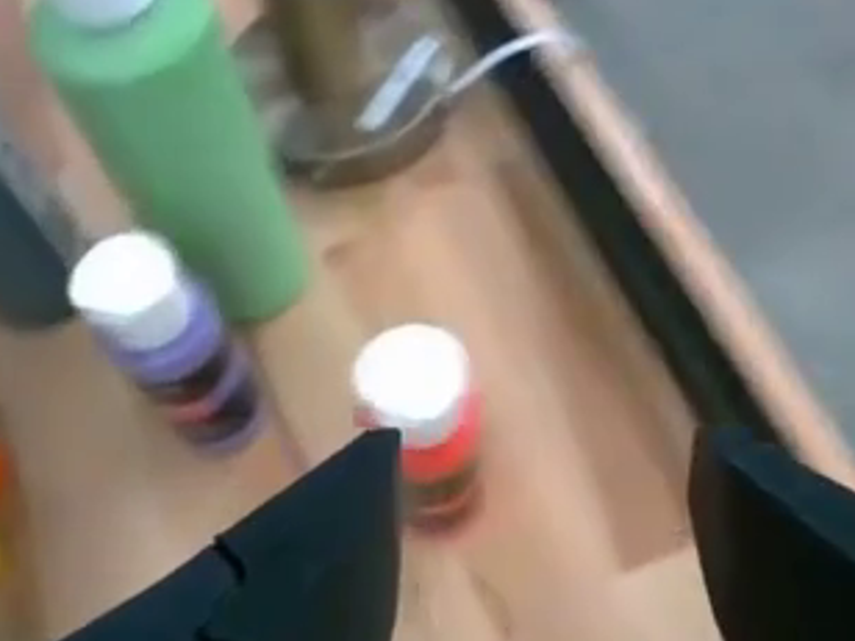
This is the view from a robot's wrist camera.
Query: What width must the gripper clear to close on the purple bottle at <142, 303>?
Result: Approx. 3.0 cm
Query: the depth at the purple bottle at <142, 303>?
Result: Approx. 23.8 cm
